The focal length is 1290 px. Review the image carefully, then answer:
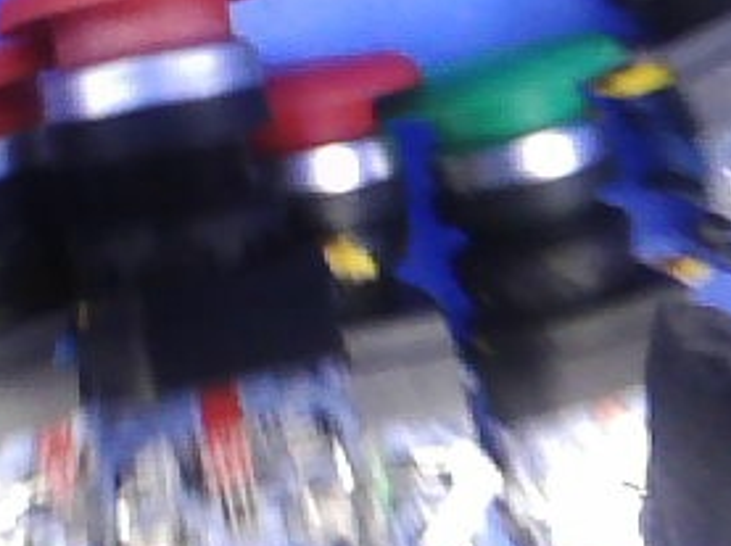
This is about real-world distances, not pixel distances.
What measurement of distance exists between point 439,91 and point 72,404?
69 millimetres

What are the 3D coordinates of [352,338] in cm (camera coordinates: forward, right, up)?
(19.0, -0.2, -0.9)

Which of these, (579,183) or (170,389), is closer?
(170,389)

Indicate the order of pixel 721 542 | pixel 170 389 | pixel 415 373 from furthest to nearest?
1. pixel 415 373
2. pixel 170 389
3. pixel 721 542

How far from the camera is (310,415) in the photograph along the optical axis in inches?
6.41

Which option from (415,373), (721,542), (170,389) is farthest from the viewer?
(415,373)

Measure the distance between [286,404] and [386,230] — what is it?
3.9cm

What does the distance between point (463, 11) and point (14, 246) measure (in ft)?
0.280

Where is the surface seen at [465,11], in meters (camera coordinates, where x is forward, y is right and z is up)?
(0.215, 0.017, 0.044)

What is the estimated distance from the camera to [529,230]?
0.194 m

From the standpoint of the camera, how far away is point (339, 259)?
0.186m

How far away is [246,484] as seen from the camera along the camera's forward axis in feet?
0.526

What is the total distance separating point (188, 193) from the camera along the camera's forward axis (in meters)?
0.156

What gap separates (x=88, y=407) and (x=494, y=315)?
0.214 feet

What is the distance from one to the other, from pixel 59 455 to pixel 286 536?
0.125ft

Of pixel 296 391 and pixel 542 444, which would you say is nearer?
pixel 296 391

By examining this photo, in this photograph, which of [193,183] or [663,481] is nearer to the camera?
[663,481]

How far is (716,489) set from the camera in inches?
4.01

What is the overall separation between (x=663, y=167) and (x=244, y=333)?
0.089 meters

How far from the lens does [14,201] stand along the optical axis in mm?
176

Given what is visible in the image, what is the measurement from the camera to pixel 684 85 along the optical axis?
198 millimetres

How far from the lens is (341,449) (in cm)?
16.8

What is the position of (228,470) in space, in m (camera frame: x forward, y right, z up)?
(0.159, -0.017, -0.024)
